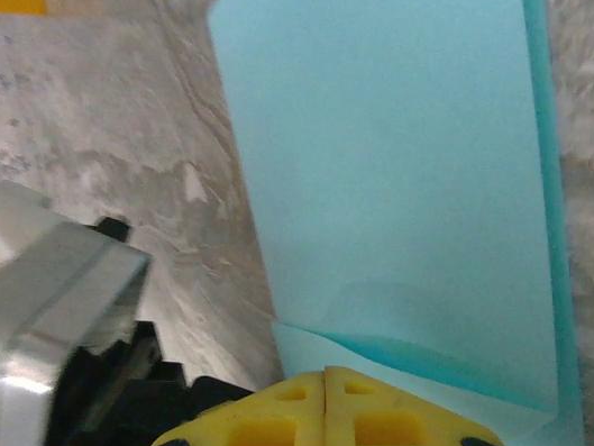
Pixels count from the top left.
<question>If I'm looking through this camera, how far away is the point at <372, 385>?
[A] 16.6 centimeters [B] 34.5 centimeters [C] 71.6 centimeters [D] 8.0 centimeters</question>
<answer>D</answer>
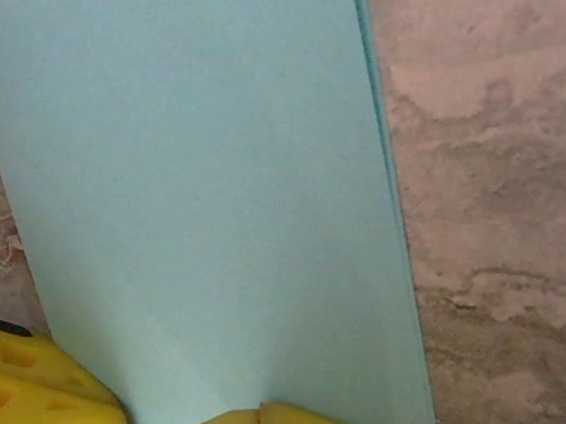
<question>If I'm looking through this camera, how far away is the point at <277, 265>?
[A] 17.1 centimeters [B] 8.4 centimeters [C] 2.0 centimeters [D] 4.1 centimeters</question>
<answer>B</answer>
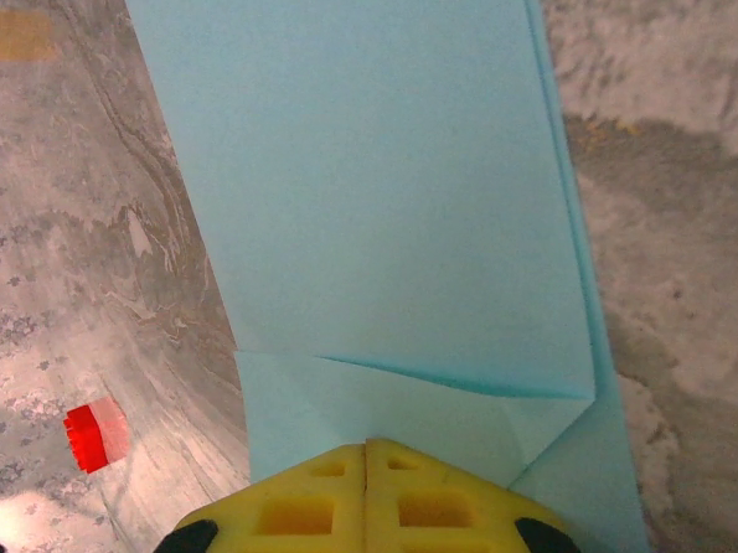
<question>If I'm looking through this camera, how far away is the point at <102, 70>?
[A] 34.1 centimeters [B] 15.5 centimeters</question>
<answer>B</answer>
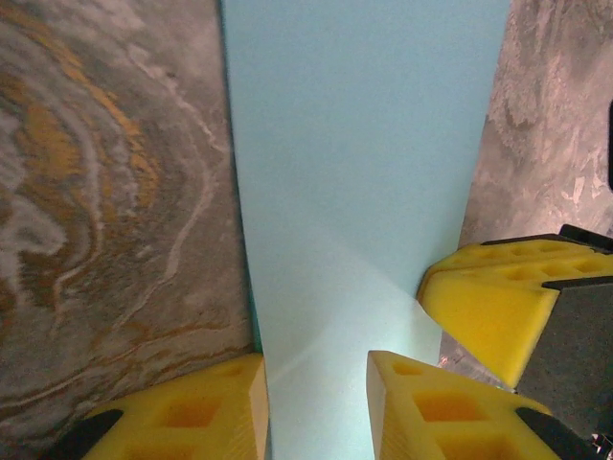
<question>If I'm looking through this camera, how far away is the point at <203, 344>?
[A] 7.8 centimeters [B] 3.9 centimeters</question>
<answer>A</answer>
